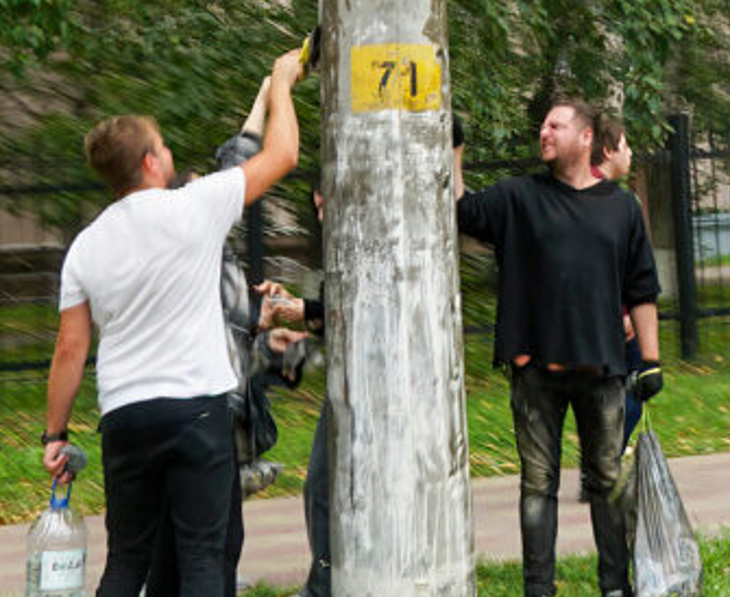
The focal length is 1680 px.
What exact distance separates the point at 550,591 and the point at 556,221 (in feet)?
4.31

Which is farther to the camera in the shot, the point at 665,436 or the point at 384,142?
the point at 665,436

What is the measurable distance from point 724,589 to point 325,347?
6.34 ft

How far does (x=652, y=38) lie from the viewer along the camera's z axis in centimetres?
1330

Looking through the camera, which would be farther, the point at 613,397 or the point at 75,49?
the point at 75,49

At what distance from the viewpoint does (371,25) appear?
16.8ft

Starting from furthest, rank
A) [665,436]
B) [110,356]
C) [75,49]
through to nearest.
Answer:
[75,49], [665,436], [110,356]

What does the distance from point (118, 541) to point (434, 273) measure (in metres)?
1.27

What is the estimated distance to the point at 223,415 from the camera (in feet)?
15.5

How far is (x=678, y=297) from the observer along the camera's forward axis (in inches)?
556

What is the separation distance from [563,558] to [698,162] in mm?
7752

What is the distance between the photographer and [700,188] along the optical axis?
48.3 ft

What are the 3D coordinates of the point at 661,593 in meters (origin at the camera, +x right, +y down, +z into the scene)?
(1.01, 1.01, 5.71)

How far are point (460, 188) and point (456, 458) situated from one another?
0.98 m

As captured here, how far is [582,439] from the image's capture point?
236 inches

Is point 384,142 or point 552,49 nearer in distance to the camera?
point 384,142

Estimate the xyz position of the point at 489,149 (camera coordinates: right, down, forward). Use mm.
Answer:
(1049, -1259, 14193)

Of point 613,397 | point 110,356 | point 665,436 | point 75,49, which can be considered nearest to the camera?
point 110,356

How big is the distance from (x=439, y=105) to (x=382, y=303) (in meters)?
0.65

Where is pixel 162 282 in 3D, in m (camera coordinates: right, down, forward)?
(-0.56, -0.04, 4.63)

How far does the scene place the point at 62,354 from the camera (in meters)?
4.77

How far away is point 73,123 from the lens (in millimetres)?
13883

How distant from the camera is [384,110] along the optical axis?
5.14 meters
